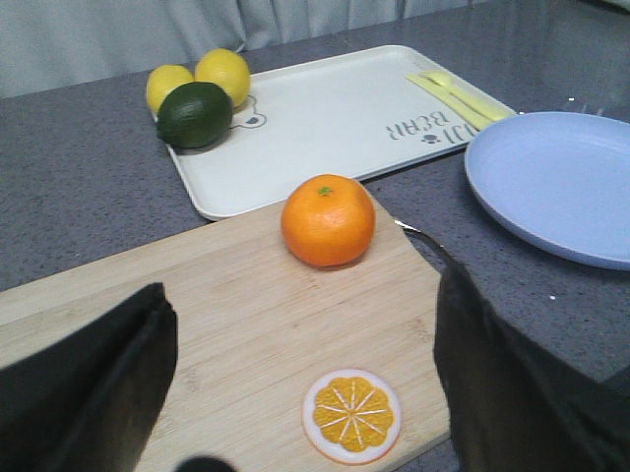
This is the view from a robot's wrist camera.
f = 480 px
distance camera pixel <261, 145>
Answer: 54.1 cm.
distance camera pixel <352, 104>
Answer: 60.7 cm.
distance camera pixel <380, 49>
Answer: 71.0 cm.
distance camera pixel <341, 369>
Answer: 31.1 cm.
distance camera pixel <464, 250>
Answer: 41.5 cm.
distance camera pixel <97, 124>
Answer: 58.6 cm.
